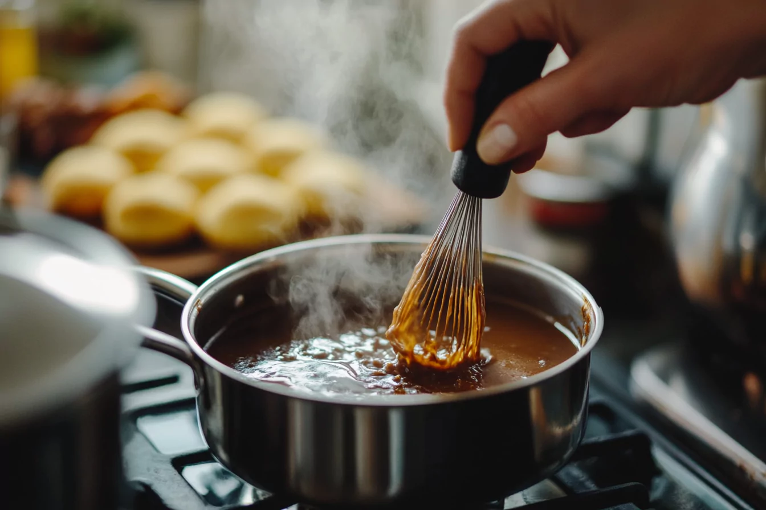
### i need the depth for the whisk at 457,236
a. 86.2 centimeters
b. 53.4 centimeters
b. 53.4 centimeters

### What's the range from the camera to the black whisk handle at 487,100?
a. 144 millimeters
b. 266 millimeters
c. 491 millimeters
c. 491 millimeters

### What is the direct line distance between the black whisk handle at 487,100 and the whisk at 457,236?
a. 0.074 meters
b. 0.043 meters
a. 0.074 meters

